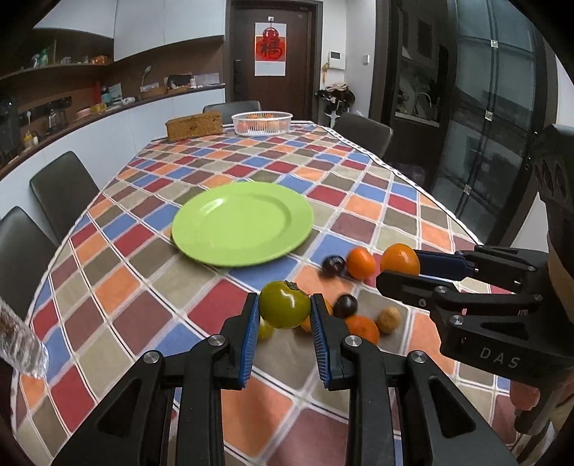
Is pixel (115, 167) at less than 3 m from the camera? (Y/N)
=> Y.
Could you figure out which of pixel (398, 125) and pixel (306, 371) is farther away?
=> Pixel (398, 125).
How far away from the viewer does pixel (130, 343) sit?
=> 0.18 m.
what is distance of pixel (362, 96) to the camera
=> 1.65 m.
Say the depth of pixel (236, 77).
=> 1.79 m.
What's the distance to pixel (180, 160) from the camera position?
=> 0.61 m.
